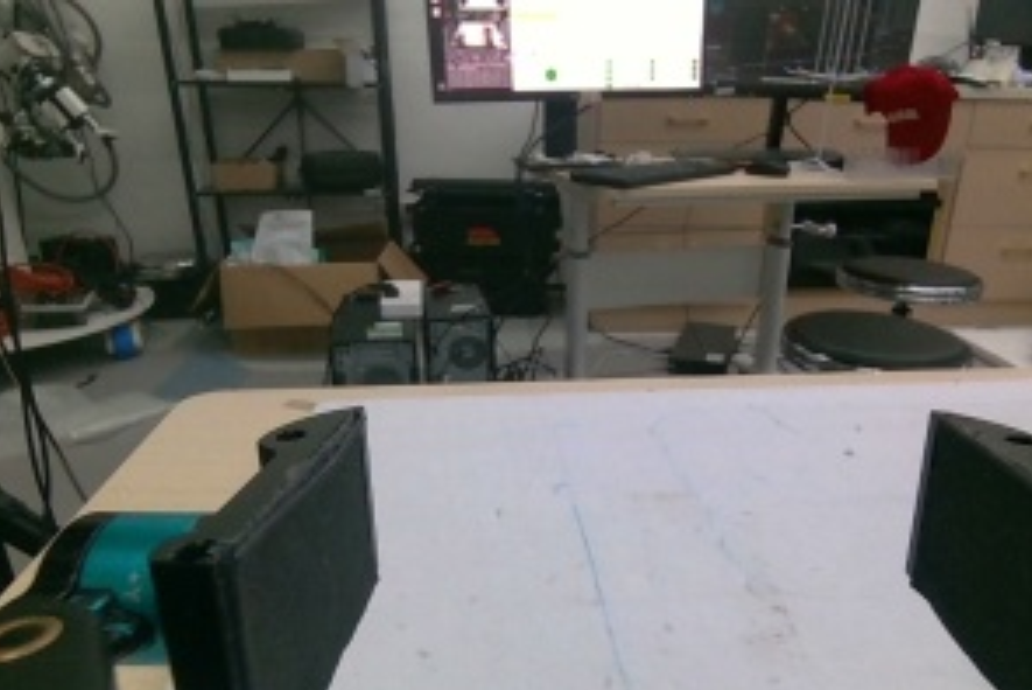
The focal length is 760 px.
Question: The hat — how long is it?
(1) 0.19 metres
(2) 0.36 metres
Answer: 1

